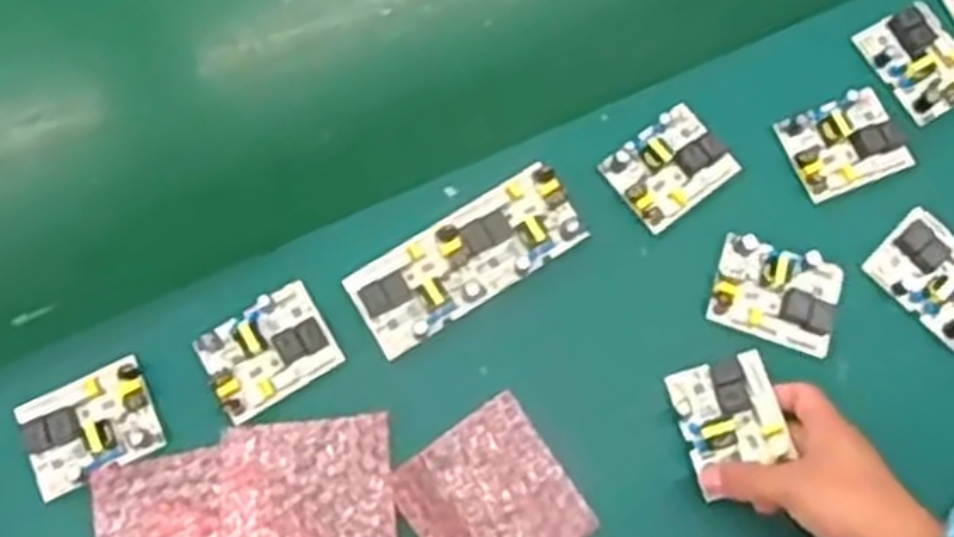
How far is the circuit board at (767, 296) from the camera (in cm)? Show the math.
Opposite edges: (714, 277), (837, 312)
Physical size ≈ 8.6 cm
Size in the image = √((837 - 714)² + (312 - 277)²) = 128 px
Focal length ≈ 1080 px
Depth = focal length · physical size / size in the image = 1080 · 8.6 / 128 = 72.6 cm
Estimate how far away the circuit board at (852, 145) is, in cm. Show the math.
Opposite edges: (794, 172), (898, 127)
Physical size ≈ 8.0 cm
Size in the image = √((898 - 794)² + (172 - 127)²) = 113 px
Depth = focal length · physical size / size in the image = 1080 · 8.0 / 113 = 76.5 cm
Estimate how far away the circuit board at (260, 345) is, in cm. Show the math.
Opposite edges: (210, 386), (323, 317)
Physical size ≈ 8.7 cm
Size in the image = √((323 - 210)² + (386 - 317)²) = 132 px
Depth = focal length · physical size / size in the image = 1080 · 8.7 / 132 = 71.2 cm
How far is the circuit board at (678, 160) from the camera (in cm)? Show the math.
Opposite edges: (628, 207), (717, 135)
Physical size ≈ 8.0 cm
Size in the image = √((717 - 628)² + (207 - 135)²) = 114 px
Depth = focal length · physical size / size in the image = 1080 · 8.0 / 114 = 75.8 cm
